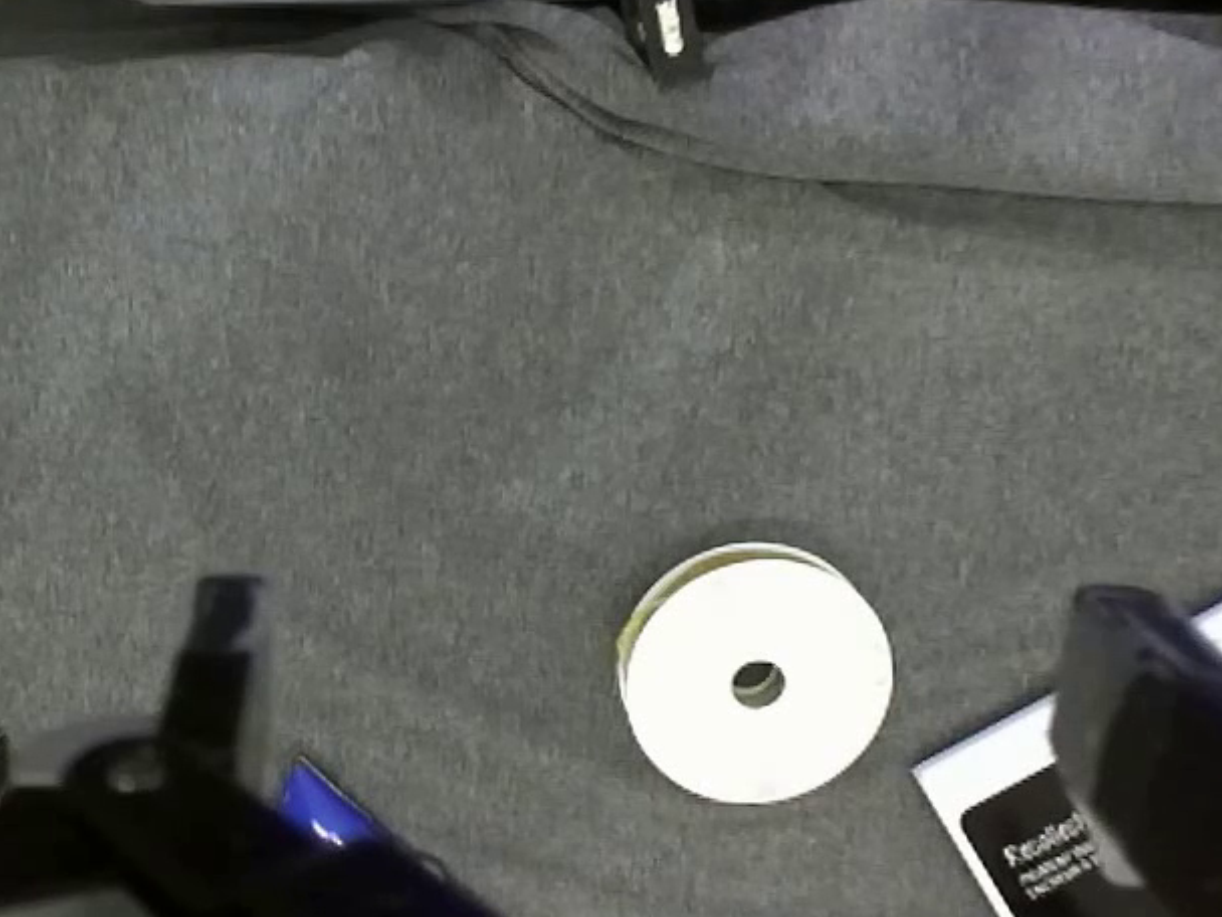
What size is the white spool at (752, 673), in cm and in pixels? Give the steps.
True span ≈ 10.2 cm
Opposite edges: (642, 747), (865, 599)
Span in the image = √((865 − 642)² + (747 − 599)²) = 268 px
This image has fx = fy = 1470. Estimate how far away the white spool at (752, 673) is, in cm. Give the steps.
Distance = focal length × true span ÷ span in the image = 1470 × 10.2 ÷ 268 = 55.9 cm
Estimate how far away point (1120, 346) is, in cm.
54.7
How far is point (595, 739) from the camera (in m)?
0.596
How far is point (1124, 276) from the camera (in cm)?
54.0
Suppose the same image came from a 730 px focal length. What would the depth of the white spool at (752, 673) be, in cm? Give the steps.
Distance = focal length × true span ÷ span in the image = 730 × 10.2 ÷ 268 = 27.8 cm
